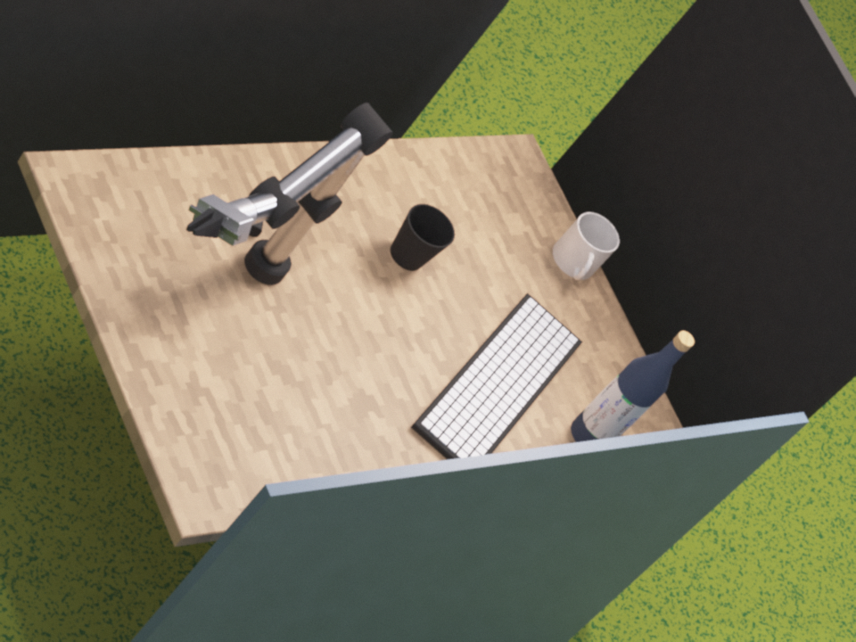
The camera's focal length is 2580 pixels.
distance camera to the cup at column 422, row 237 (meters) = 4.45
measured depth of the mug at column 586, row 245 (meters) = 4.57
the surface at column 448, row 219 z distance from camera (meters) = 4.42
the bottle at column 629, row 393 depth from viewpoint (meters) = 4.28
the keyboard at column 497, row 382 camera range (meters) = 4.35
